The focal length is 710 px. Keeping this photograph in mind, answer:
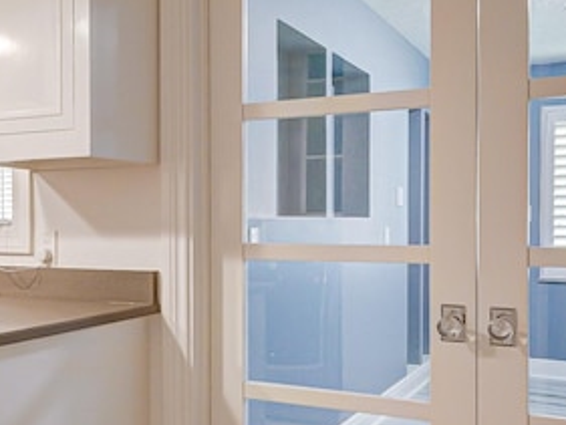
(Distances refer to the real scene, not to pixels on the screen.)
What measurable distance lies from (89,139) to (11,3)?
490mm

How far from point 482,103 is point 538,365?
2.20ft

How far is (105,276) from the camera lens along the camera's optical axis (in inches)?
86.2

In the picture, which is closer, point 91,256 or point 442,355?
point 442,355

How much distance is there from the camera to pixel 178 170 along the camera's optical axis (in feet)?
6.92

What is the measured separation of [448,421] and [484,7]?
1.06 m

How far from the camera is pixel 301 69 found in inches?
82.6

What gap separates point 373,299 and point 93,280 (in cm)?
87

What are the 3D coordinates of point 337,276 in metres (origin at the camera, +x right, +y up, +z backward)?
(0.15, -0.19, -2.05)

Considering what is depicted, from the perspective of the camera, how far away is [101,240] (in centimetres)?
222

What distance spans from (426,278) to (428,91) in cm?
49

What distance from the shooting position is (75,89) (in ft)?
6.27

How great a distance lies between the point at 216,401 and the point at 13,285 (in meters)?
0.79

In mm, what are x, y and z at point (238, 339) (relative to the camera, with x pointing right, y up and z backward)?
(-135, -382, -2123)

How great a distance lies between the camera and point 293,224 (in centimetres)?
210

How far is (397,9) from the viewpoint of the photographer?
6.55 feet

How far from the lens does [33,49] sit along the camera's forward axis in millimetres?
1978

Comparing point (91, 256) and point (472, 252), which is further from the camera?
point (91, 256)

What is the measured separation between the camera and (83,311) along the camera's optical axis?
1982 mm

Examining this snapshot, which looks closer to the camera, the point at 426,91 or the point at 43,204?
the point at 426,91

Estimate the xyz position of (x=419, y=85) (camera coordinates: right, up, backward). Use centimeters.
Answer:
(36, 33, -193)
